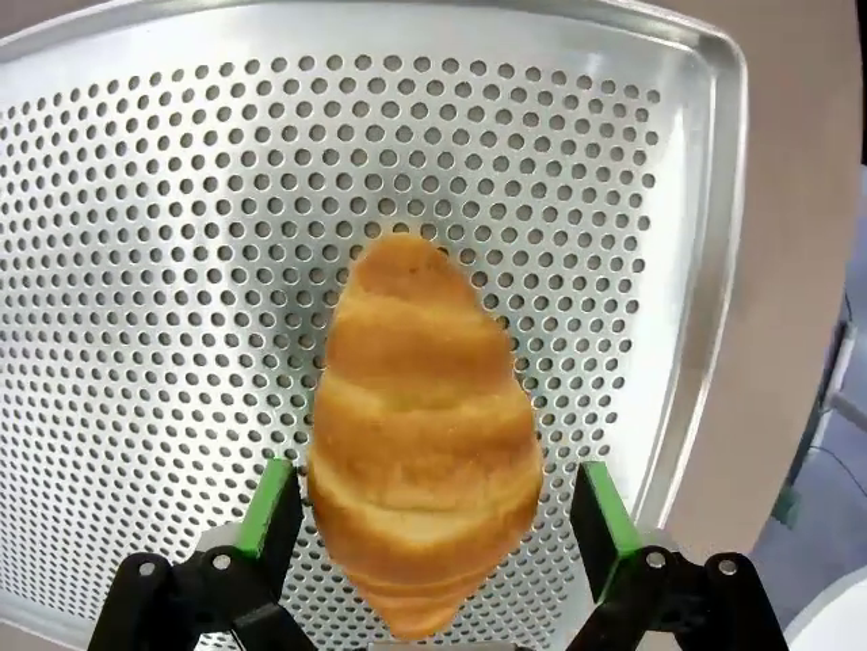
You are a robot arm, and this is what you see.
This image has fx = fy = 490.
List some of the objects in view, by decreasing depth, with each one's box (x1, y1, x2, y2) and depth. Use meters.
perforated metal tray: [0, 0, 746, 650]; 0.130 m
golden brown bread roll: [309, 235, 542, 640]; 0.114 m

